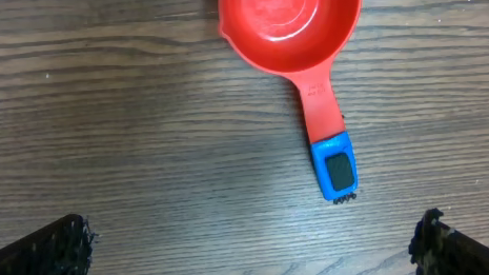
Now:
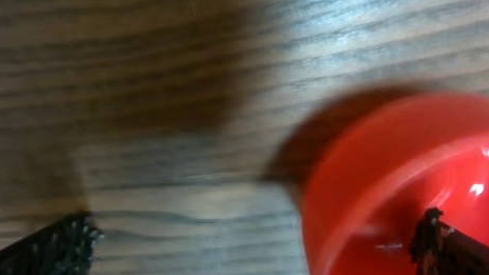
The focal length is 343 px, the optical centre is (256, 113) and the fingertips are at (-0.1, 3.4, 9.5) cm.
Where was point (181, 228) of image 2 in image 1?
[169, 47]
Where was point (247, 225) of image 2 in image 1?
[205, 46]
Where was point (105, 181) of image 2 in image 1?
[127, 17]
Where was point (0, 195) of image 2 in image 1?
[72, 24]
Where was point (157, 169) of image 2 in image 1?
[154, 9]
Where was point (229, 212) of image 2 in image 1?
[194, 38]
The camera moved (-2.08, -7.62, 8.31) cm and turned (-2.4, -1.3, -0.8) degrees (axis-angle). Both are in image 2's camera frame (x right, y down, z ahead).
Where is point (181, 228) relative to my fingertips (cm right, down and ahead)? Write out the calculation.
Same point in image 1: (169, 47)
Lens distortion: small
With the camera's turn undone = (169, 47) rotated by (2.4, 1.3, 0.8) degrees = (178, 31)
Shift in y = 31 − 228 = -197 px
Pixels from centre = 31 − 113 = -82 px
Depth = (focal length × move down − pixels from centre × move ahead) / shift = (343 × (-7.62) − (-82) × 8.31) / (-197) = (-2613.66 − (-681.42)) / (-197) = -1932.24 / (-197) = 9.8 cm
Right of the camera = (x − centre x) × depth / focal length = (181 − 256) × 9.8 / 343 = -2.1 cm
Down from the camera = (y − centre y) × depth / focal length = (228 − 113) × 9.8 / 343 = 3.3 cm
Offset = (right, down, depth) − fingertips = (-2.1, 3.3, 9.8) − (-0.1, 3.4, 9.5) = (-2.0, -0.1, 0.3) cm
Between the fingers? maybe
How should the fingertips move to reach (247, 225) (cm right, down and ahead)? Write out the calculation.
Same point in image 1: (205, 46)
Lens distortion: small
With the camera's turn undone = (205, 46) rotated by (2.4, 1.3, 0.8) degrees = (214, 31)
Shift in y = 31 − 225 = -194 px
Pixels from centre = 31 − 113 = -82 px
Depth = (focal length × move down − pixels from centre × move ahead) / shift = (343 × (-7.62) − (-82) × 8.31) / (-194) = (-2613.66 − (-681.42)) / (-194) = -1932.24 / (-194) = 10.0 cm
Right of the camera = (x − centre x) × depth / focal length = (247 − 256) × 10.0 / 343 = -0.3 cm
Down from the camera = (y − centre y) × depth / focal length = (225 − 113) × 10.0 / 343 = 3.3 cm
Offset = (right, down, depth) − fingertips = (-0.3, 3.3, 10.0) − (-0.1, 3.4, 9.5) = (-0.2, -0.1, 0.5) cm
Between the fingers? yes
